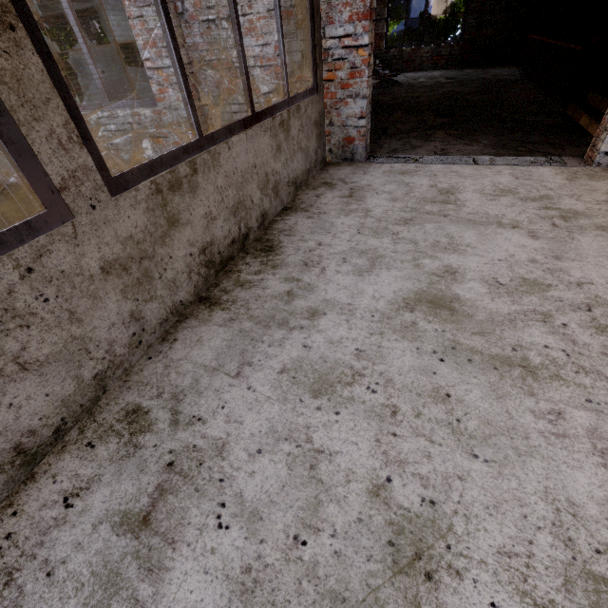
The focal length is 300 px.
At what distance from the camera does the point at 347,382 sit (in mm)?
1498

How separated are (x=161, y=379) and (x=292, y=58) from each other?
3818 millimetres

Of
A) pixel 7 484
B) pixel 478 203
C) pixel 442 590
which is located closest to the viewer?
pixel 442 590

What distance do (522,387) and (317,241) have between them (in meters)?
1.72

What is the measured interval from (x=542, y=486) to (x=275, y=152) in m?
2.89

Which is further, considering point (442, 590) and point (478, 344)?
point (478, 344)

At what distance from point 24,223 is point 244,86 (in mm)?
1857

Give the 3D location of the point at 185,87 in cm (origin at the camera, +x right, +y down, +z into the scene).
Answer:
(-68, -124, 175)

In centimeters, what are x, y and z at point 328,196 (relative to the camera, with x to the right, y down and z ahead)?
(26, -115, 326)

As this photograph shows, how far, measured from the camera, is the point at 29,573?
3.42ft

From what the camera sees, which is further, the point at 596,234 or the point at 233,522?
the point at 596,234

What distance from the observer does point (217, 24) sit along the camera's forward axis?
3572 millimetres

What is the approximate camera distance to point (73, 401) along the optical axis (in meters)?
1.42

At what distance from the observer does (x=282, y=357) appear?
1.65m

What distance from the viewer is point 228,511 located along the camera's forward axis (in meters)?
1.13

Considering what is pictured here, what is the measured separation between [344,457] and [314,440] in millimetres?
139

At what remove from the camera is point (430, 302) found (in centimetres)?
187

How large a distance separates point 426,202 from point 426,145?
1890mm

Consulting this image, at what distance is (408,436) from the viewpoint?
127cm

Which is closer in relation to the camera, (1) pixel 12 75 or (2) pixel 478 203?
(1) pixel 12 75

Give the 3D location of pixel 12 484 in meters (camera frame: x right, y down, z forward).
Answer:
(-1.19, 0.74, 1.25)

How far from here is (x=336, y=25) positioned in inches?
126

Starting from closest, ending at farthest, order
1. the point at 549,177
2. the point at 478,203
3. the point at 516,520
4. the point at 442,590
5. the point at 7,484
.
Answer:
the point at 442,590 < the point at 516,520 < the point at 7,484 < the point at 478,203 < the point at 549,177
